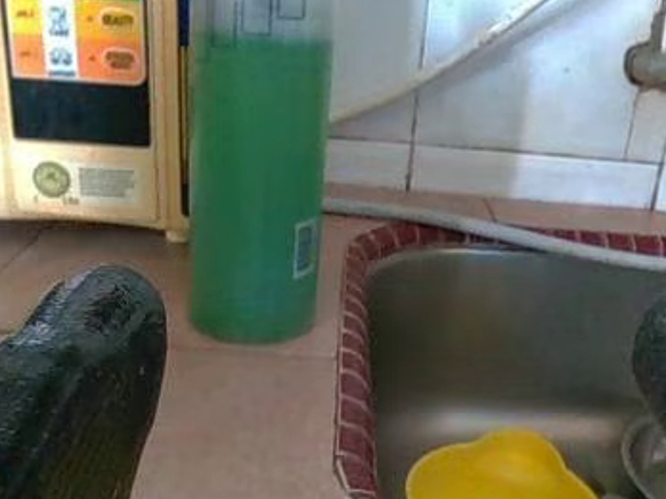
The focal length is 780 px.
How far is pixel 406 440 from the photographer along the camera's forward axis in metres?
0.480

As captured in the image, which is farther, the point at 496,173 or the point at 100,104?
the point at 496,173

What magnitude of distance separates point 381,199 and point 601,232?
0.503 ft

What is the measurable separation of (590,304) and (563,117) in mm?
141

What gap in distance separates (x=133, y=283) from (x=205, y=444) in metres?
0.189

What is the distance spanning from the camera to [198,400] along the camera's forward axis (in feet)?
0.981

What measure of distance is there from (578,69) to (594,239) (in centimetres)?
12.6

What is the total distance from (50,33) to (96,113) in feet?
0.138

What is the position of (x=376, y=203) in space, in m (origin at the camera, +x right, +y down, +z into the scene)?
(0.028, -0.030, 0.511)

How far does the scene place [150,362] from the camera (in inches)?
3.72

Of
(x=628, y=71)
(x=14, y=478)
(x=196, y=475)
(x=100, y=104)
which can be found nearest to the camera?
(x=14, y=478)

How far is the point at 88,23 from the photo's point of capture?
36.8cm

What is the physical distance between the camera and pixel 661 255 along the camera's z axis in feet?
1.687

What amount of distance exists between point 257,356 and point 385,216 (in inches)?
7.89

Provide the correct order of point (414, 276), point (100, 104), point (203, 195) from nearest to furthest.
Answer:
point (203, 195), point (100, 104), point (414, 276)

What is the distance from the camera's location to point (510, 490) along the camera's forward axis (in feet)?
1.408

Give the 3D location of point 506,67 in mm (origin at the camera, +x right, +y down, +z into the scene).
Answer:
(123, -129, 549)

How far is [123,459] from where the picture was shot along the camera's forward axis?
8.6cm

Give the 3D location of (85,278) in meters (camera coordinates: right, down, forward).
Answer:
(-0.030, 0.004, 0.096)

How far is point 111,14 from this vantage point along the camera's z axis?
0.366 metres

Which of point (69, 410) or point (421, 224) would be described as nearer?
point (69, 410)

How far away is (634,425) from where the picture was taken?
1.747 feet
